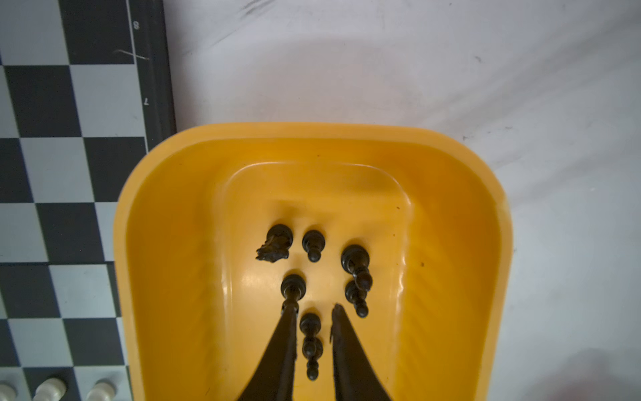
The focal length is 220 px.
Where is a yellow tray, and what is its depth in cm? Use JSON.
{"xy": [395, 189], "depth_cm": 15.0}
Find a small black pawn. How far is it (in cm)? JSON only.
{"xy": [312, 238], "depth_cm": 15.0}
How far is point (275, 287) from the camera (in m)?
0.16
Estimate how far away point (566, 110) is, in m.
0.14
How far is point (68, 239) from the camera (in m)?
0.14
